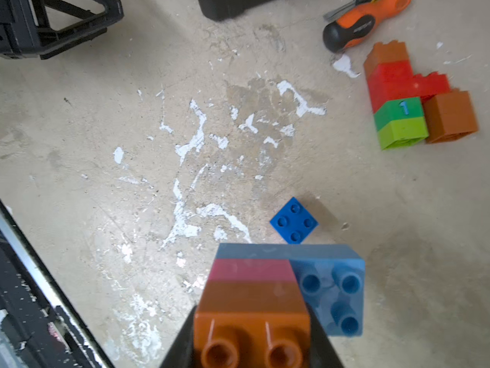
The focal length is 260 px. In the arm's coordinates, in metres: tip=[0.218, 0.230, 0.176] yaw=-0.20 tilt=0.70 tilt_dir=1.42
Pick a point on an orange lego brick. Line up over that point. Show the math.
Orange lego brick: at (251, 336)
Where the gripper would land: (248, 319)
Error right in the image ~ 0.001 m
Error up in the image ~ 0.003 m
Image right, in the arm's axes = (cos(yaw), sin(yaw)) = (cos(-0.20), sin(-0.20)) = (0.980, -0.199)
Image up, in the arm's axes = (-sin(yaw), cos(yaw)) = (0.199, 0.980)
Move = error right * image right + error up * image up = 0.001 * (0.980, -0.199) + 0.003 * (0.199, 0.980) = (0.002, 0.003) m
New position = tip + move = (0.218, 0.230) + (0.002, 0.003) = (0.220, 0.233) m
Length of the move = sqrt(0.002**2 + 0.003**2) = 0.004 m
Already lined up (within 0.02 m)? 0.004 < 0.02, so yes
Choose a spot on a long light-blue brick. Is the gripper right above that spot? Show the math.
Long light-blue brick: at (330, 289)
Where the gripper would land: (248, 319)
Error right in the image ~ 0.033 m
Error up in the image ~ 0.009 m
Image right, in the arm's axes = (cos(yaw), sin(yaw)) = (cos(-0.20), sin(-0.20)) = (0.980, -0.199)
Image up, in the arm's axes = (-sin(yaw), cos(yaw)) = (0.199, 0.980)
Move = error right * image right + error up * image up = 0.033 * (0.980, -0.199) + 0.009 * (0.199, 0.980) = (0.034, 0.002) m
New position = tip + move = (0.218, 0.230) + (0.034, 0.002) = (0.252, 0.232) m
Length of the move = sqrt(0.034**2 + 0.002**2) = 0.034 m
Lined up (within 0.02 m)? 0.034 >= 0.02, so no
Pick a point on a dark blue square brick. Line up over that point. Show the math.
Dark blue square brick: at (294, 221)
Where the gripper would land: (248, 319)
Error right in the image ~ 0.036 m
Error up in the image ~ 0.041 m
Image right, in the arm's axes = (cos(yaw), sin(yaw)) = (cos(-0.20), sin(-0.20)) = (0.980, -0.199)
Image up, in the arm's axes = (-sin(yaw), cos(yaw)) = (0.199, 0.980)
Move = error right * image right + error up * image up = 0.036 * (0.980, -0.199) + 0.041 * (0.199, 0.980) = (0.043, 0.033) m
New position = tip + move = (0.218, 0.230) + (0.043, 0.033) = (0.261, 0.263) m
Length of the move = sqrt(0.043**2 + 0.033**2) = 0.054 m
Already lined up (within 0.02 m)? 0.054 >= 0.02, so no
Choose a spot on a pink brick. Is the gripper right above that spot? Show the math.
Pink brick: at (251, 271)
Where the gripper would land: (248, 319)
Error right in the image ~ 0.001 m
Error up in the image ~ 0.016 m
Image right, in the arm's axes = (cos(yaw), sin(yaw)) = (cos(-0.20), sin(-0.20)) = (0.980, -0.199)
Image up, in the arm's axes = (-sin(yaw), cos(yaw)) = (0.199, 0.980)
Move = error right * image right + error up * image up = 0.001 * (0.980, -0.199) + 0.016 * (0.199, 0.980) = (0.004, 0.015) m
New position = tip + move = (0.218, 0.230) + (0.004, 0.015) = (0.222, 0.245) m
Length of the move = sqrt(0.004**2 + 0.015**2) = 0.016 m
Lined up (within 0.02 m)? 0.016 < 0.02, so yes
